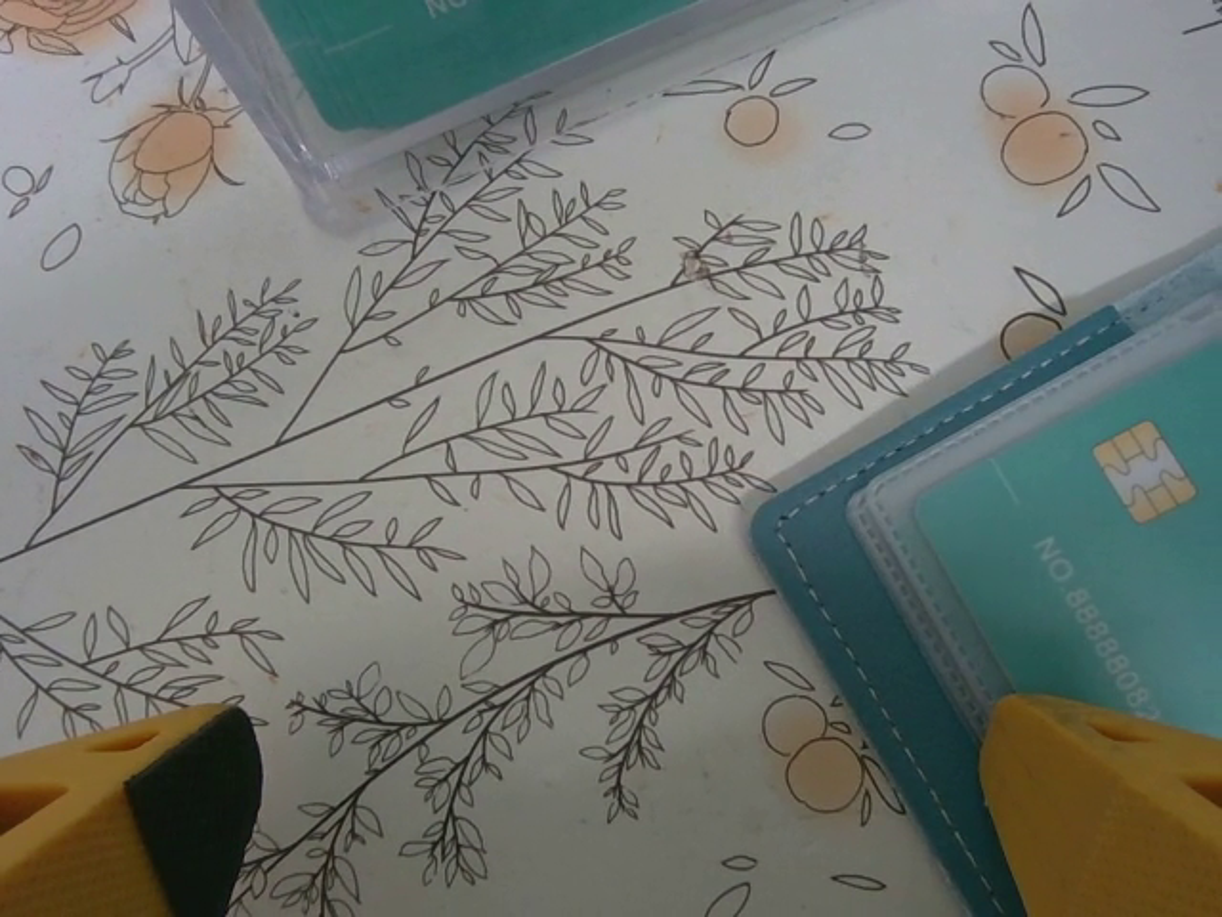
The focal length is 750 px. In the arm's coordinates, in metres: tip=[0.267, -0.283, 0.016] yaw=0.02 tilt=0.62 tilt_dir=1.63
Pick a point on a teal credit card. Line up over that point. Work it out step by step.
Teal credit card: pixel (1075, 539)
Where the gripper would land: (620, 725)
Error right in the picture: about 0.058 m
Error up in the picture: about 0.024 m
Picture right, in the arm's axes = (cos(yaw), sin(yaw)) = (cos(0.02), sin(0.02)) = (1.000, 0.020)
Picture up, in the arm's axes = (-sin(yaw), cos(yaw)) = (-0.020, 1.000)
Move = error right * picture right + error up * picture up = 0.058 * (1.000, 0.020) + 0.024 * (-0.020, 1.000) = (0.058, 0.025) m
Goal = tip + move = (0.267, -0.283) + (0.058, 0.025) = (0.325, -0.258) m
Distance to move = sqrt(0.058^2 + 0.025^2) = 0.063 m
Lined up already (within 0.02 m)? 0.063 >= 0.02, so no
